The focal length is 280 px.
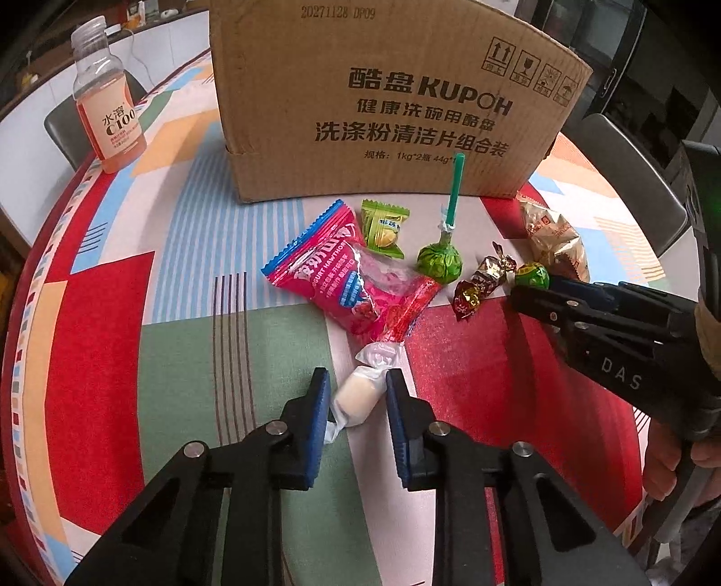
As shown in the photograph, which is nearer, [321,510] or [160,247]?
[321,510]

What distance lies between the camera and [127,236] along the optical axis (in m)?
0.153

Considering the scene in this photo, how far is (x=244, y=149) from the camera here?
5.10 inches

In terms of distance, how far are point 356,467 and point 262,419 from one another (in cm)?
4.9

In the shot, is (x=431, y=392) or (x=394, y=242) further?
(x=394, y=242)

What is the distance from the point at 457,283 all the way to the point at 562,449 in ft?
0.422

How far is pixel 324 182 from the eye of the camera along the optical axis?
0.168m

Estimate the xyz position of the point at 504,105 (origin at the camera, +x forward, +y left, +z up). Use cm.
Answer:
(12.0, -9.1, 12.5)

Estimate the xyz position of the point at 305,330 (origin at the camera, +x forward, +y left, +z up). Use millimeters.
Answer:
(138, 26, -12)

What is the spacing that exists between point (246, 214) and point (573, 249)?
0.748 feet

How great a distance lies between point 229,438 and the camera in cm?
10.9

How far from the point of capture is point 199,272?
5.75 inches

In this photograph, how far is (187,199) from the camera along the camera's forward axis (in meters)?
0.173

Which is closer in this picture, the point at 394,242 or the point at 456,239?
the point at 394,242

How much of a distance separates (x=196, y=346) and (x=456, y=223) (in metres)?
0.186

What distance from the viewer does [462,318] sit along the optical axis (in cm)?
15.1

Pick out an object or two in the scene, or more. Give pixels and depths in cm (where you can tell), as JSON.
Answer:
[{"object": "pink hawthorn packet", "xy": [347, 275], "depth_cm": 12.0}, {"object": "cardboard box", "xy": [397, 99], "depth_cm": 11.8}, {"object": "white wrapped candy", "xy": [356, 395], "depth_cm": 11.4}, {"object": "orange drink bottle", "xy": [108, 104]}, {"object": "small green sachet", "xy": [383, 223], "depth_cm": 15.7}]

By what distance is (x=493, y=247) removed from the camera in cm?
18.1
